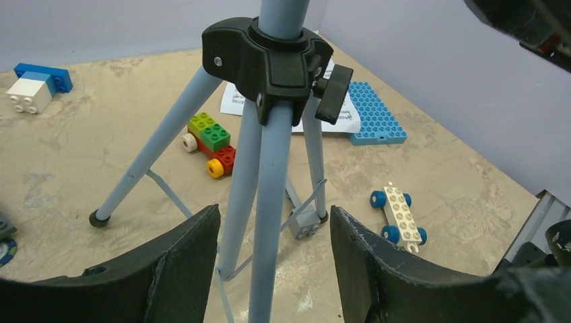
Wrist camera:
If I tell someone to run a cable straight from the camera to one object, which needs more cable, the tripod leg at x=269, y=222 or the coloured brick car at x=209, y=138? the coloured brick car
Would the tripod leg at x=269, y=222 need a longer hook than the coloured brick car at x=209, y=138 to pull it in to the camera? no
